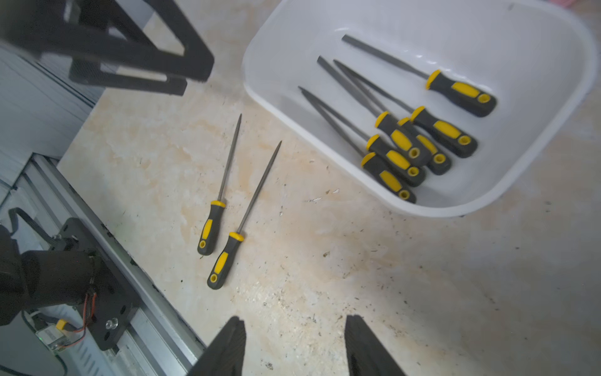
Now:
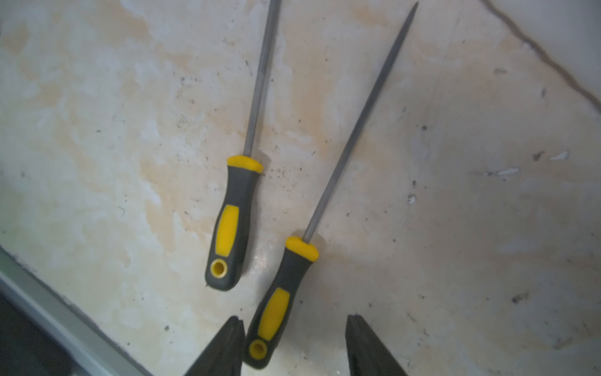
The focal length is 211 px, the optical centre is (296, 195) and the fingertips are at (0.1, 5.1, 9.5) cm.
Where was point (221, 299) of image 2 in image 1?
[205, 264]
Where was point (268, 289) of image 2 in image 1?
[220, 253]
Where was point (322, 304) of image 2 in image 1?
[246, 263]
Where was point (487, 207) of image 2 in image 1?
[310, 214]
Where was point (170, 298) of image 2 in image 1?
[184, 266]
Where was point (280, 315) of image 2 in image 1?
[223, 262]
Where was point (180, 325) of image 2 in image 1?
[187, 279]
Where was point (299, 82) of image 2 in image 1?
[240, 171]
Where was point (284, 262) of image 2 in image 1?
[228, 241]
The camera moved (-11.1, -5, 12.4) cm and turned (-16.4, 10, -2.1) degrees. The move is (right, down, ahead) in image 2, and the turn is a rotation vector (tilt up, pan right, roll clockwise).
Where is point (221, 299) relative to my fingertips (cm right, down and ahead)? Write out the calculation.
Match in image 1: (205, 264)
Lens distortion: small
With the camera's turn undone = (205, 264) rotated by (16.4, -10, 2.1) degrees = (162, 200)
Disparity in y = 200 - 299 = -99 px
Pixels from centre = 200 - 195 = 5 px
Depth = (focal length * move down - pixels from centre * move ahead) / disparity = (211 * (-5) - 5 * 12.4) / (-99) = (-1055 - 62) / (-99) = -1117 / (-99) = 11.3 cm
Right of the camera: about -4.0 cm
Down from the camera: about 5.2 cm
Offset = (right, down, depth) - fingertips = (-4.0, 5.2, 11.3) - (0.1, 5.1, 9.5) = (-4.1, 0.1, 1.8) cm
Would the fingertips close on that exact spot? no
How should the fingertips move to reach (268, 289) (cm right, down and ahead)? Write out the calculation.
Match in image 1: (220, 253)
Lens distortion: small
With the camera's turn undone = (220, 253) rotated by (16.4, -10, 2.1) degrees = (178, 190)
Disparity in y = 190 - 289 = -99 px
Pixels from centre = 190 - 195 = -5 px
Depth = (focal length * move down - pixels from centre * move ahead) / disparity = (211 * (-5) - (-5) * 12.4) / (-99) = (-1055 - (-62)) / (-99) = -993 / (-99) = 10.0 cm
Right of the camera: about -1.4 cm
Down from the camera: about 4.2 cm
Offset = (right, down, depth) - fingertips = (-1.4, 4.2, 10.0) - (0.1, 5.1, 9.5) = (-1.5, -0.9, 0.5) cm
Would the fingertips close on that exact spot? maybe
